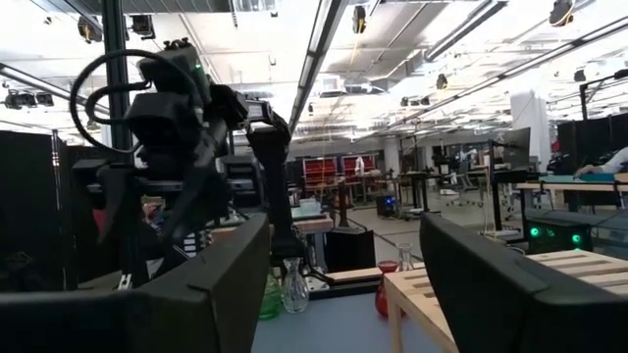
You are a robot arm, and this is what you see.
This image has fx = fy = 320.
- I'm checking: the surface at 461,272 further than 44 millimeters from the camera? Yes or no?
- yes
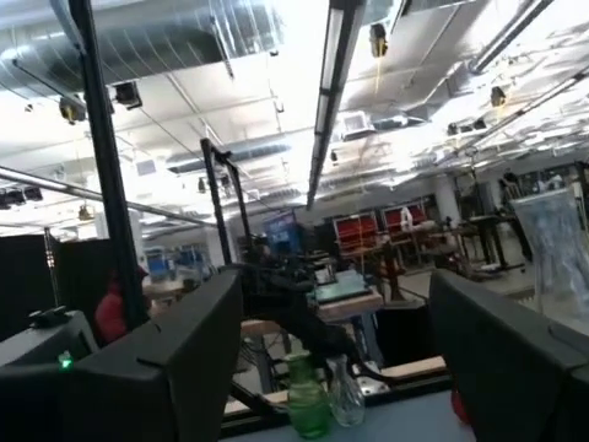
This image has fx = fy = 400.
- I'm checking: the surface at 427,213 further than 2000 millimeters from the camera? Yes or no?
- yes
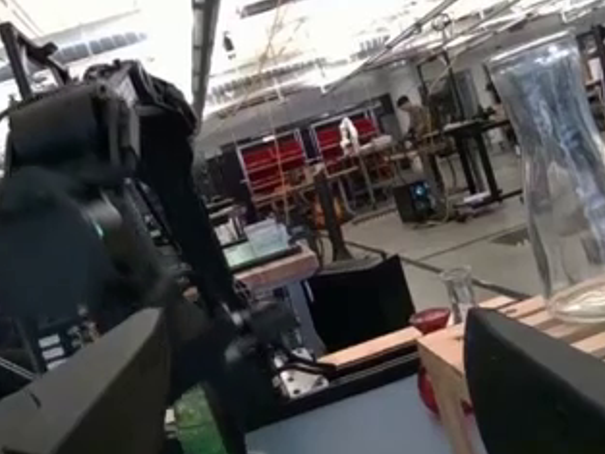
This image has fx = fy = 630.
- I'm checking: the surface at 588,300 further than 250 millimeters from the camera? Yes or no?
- yes
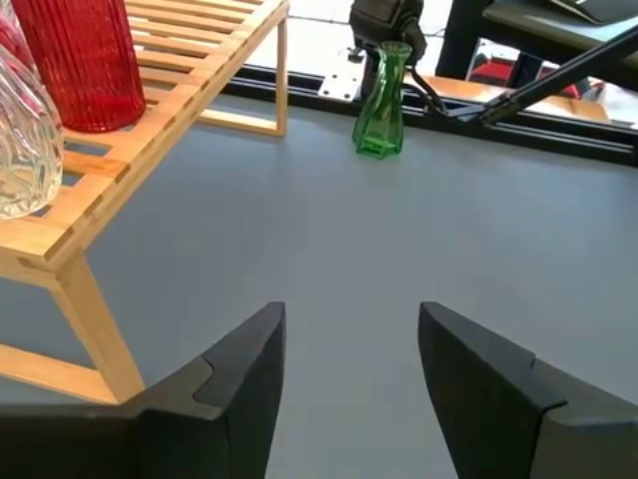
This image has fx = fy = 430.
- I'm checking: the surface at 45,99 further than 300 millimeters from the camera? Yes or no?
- no
